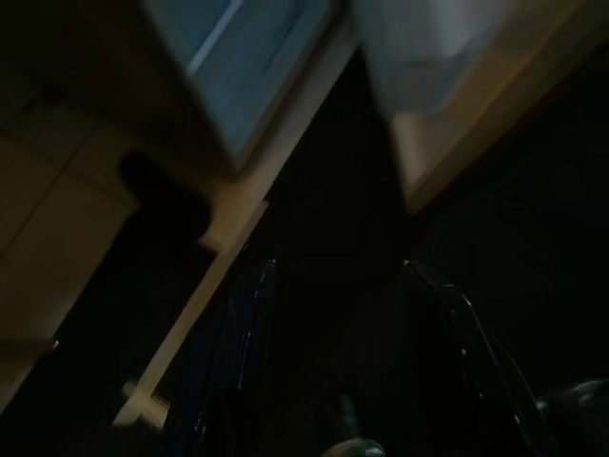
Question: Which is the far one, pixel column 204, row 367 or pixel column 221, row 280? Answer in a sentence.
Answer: Comparing pixel column 221, row 280 and pixel column 204, row 367, the more distant object is pixel column 221, row 280.

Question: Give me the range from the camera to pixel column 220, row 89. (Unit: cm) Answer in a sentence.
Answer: From the viewpoint of this photo, pixel column 220, row 89 is 46.6 centimetres away.

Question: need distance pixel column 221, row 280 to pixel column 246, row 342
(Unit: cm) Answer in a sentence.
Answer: distance from pixel column 221, row 280 to pixel column 246, row 342 is roughly 56.7 centimetres

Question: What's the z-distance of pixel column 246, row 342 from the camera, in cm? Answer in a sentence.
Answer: Pixel column 246, row 342 lies at roughly 7.4 centimetres from the camera.

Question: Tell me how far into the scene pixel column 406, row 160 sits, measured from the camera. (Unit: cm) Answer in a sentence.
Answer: Seen from the camera, pixel column 406, row 160 lies at a depth of 65.2 centimetres.

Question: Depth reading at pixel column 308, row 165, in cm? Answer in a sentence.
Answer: The distance between the lens and pixel column 308, row 165 is 67.4 centimetres.

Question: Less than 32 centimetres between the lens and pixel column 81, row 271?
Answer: no

